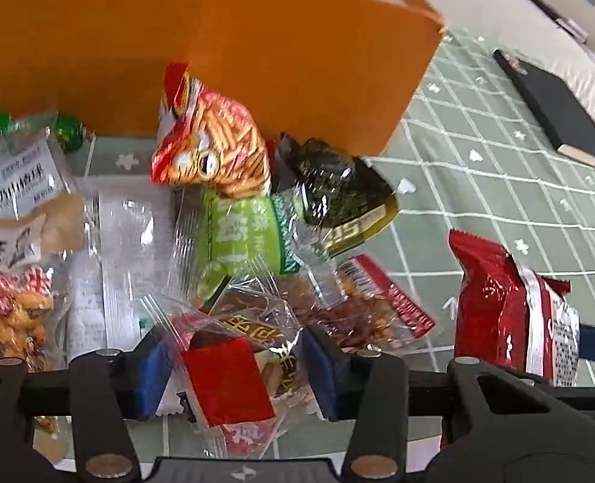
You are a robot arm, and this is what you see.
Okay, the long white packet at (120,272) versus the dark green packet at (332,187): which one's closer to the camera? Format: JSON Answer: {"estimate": "long white packet"}
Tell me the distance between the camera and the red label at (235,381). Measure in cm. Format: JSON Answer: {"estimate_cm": 12.6}
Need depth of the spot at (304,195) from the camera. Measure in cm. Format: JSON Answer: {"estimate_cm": 24.2}
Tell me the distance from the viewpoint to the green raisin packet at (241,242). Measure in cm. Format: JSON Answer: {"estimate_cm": 18.7}
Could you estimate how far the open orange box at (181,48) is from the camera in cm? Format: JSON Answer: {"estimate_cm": 22.0}
